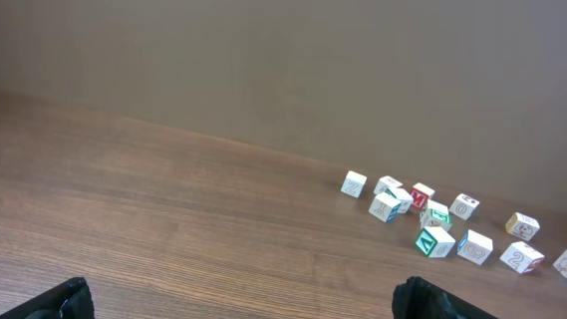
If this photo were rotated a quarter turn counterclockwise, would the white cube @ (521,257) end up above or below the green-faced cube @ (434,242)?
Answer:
above
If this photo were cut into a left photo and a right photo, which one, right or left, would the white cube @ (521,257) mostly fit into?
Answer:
right
